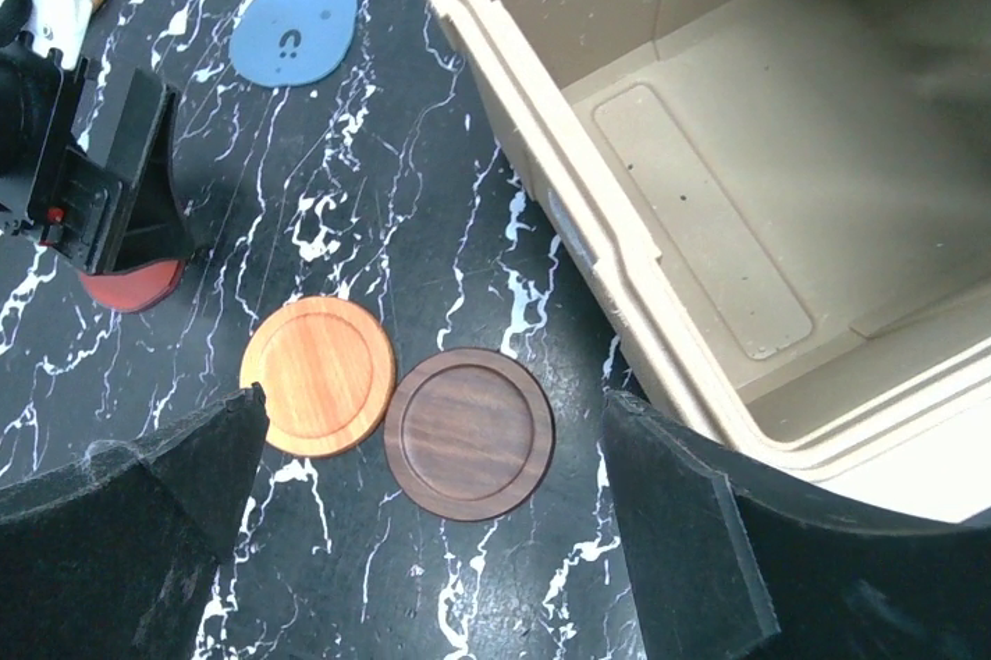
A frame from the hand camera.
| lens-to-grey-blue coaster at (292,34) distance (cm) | 39.0 |
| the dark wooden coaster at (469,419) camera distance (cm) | 31.4 |
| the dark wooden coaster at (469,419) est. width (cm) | 8.8 |
